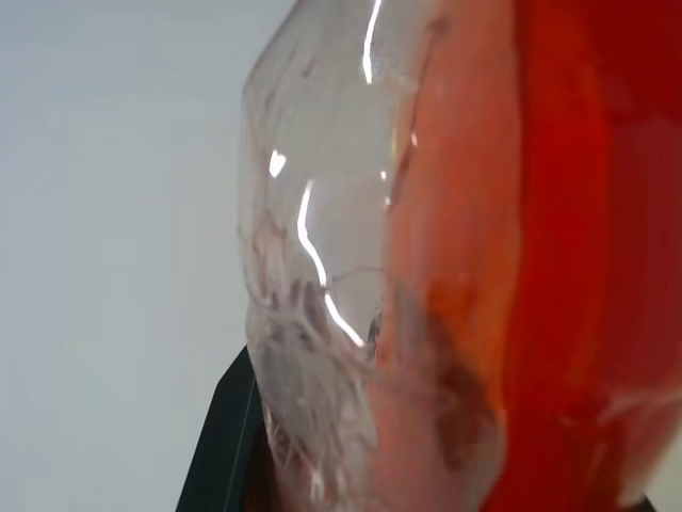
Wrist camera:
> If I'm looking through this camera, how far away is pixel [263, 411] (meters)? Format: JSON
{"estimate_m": 0.070}
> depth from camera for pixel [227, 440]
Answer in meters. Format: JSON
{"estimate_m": 0.064}
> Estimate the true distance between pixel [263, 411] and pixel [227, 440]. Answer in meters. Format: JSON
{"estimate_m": 0.008}
